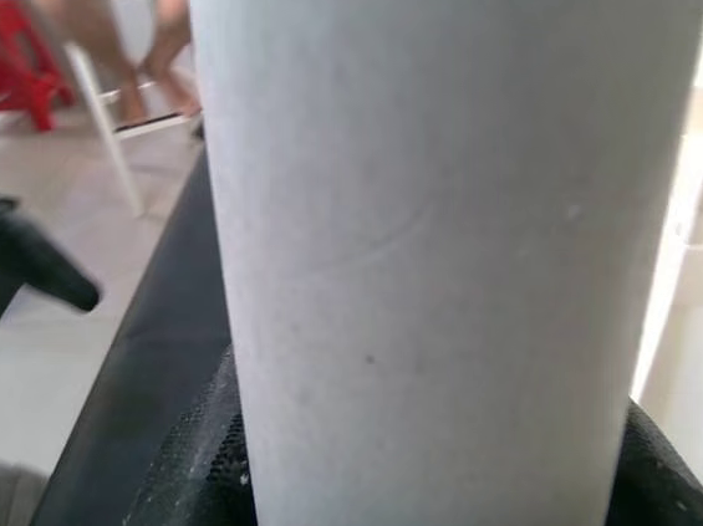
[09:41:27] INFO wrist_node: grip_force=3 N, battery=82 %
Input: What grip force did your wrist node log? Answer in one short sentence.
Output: The logged grip force was 3 N.
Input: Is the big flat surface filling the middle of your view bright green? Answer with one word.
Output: No
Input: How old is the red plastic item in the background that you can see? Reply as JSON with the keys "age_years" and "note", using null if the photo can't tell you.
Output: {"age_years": null, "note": "The photo can't show how old it is."}
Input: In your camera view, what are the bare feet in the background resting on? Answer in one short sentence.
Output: The bare feet are resting on a bar of a white-framed seat or stand.
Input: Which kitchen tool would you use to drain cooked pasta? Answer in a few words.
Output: A colander or strainer
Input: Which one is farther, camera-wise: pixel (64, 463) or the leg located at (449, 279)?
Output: pixel (64, 463)
